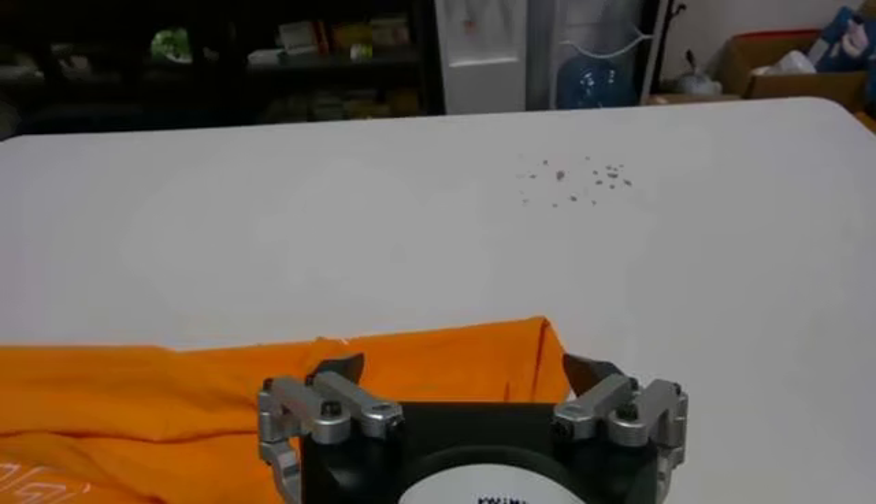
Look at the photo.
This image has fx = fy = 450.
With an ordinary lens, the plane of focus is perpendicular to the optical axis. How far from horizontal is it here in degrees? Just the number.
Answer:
46
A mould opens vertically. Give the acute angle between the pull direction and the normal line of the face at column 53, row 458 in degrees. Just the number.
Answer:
14
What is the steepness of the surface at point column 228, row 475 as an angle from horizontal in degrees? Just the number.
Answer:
8
